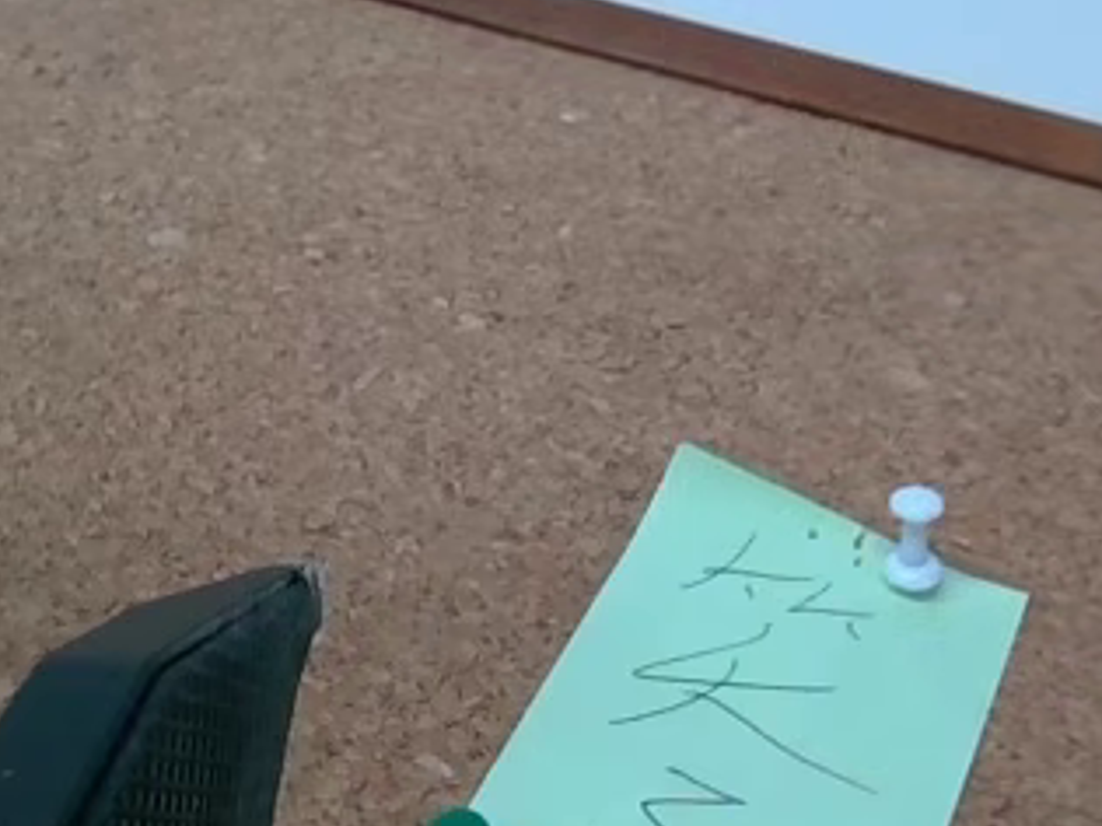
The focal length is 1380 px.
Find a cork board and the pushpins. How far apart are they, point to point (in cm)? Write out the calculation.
Cork board: at (176, 313), depth ≈ 20.9 cm
Pushpins: at (914, 540), depth ≈ 17.3 cm
Difference in the image plane ≈ 11.0 cm
Depth difference = 20.9 − 17.3 = 3.6 cm
Distance = √(difference in the image plane² + depth difference²) = √(11.0² + 3.6²) = 11.6 cm
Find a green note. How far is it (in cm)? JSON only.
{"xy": [722, 778], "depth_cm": 15.8}
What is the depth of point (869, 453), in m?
0.195
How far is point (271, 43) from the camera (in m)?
0.262
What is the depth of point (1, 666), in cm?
16.5
